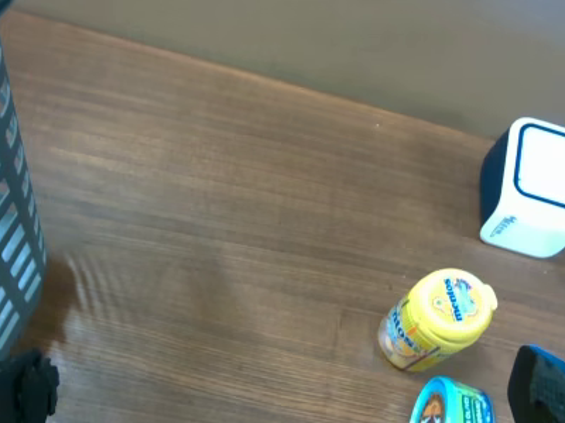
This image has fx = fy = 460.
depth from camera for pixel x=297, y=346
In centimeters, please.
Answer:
39.6 cm
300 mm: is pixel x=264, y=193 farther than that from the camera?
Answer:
yes
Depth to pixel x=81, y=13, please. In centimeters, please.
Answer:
57.4 cm
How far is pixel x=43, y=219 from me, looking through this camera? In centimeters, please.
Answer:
42.0 cm
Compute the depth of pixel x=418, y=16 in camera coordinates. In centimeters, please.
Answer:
50.0 cm
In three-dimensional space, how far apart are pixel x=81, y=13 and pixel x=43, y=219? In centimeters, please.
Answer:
30.2 cm
